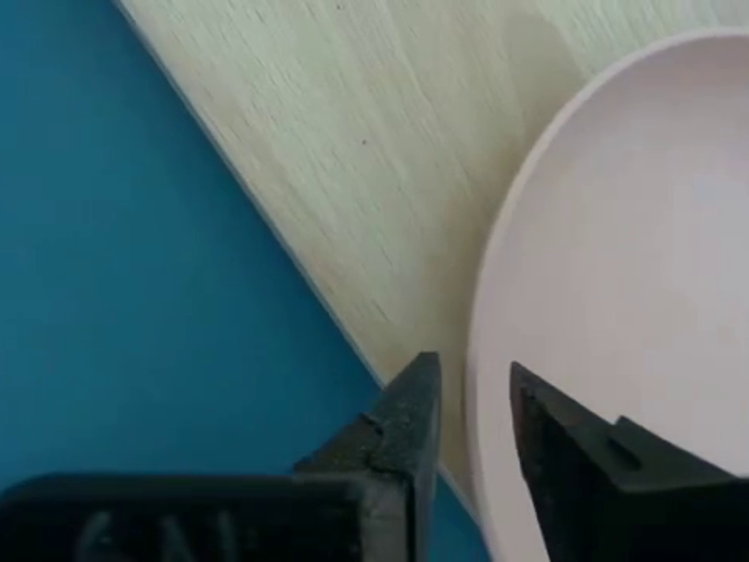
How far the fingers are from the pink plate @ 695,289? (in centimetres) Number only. 10.1
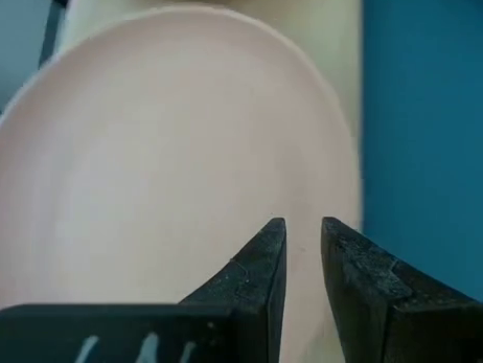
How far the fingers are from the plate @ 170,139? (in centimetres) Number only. 10.6
